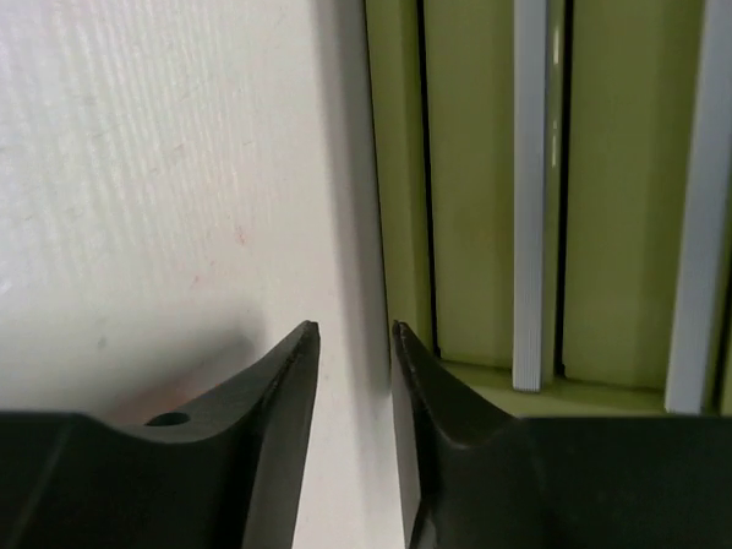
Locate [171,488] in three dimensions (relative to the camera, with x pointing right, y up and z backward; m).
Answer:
(-0.020, -0.022, -0.048)

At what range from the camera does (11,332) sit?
92mm

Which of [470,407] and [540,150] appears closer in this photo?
[470,407]

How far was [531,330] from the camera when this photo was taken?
0.212 meters

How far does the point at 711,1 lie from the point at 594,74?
0.041 meters

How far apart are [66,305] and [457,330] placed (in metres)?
0.180

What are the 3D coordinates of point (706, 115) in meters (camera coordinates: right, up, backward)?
(0.117, 0.054, -0.161)

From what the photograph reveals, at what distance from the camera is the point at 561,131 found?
0.634 ft

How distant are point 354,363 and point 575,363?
0.103m

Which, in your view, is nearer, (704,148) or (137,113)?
(137,113)

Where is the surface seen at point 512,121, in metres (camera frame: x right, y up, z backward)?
(0.061, 0.063, -0.198)

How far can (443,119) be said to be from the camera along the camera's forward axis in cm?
21.8

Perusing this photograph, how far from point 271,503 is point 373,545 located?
200mm

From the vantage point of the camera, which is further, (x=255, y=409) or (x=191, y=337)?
(x=191, y=337)

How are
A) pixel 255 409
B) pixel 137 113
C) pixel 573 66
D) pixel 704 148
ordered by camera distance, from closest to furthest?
1. pixel 255 409
2. pixel 137 113
3. pixel 704 148
4. pixel 573 66

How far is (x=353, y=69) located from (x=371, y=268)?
0.089 m

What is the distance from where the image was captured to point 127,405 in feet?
0.380

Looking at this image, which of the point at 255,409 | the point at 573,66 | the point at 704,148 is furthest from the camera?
the point at 573,66

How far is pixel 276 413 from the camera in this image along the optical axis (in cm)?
8.3

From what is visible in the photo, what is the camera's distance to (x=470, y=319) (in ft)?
0.772

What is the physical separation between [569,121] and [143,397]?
184 mm

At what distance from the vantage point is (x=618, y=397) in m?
0.206

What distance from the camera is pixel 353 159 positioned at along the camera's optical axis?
20.9 cm
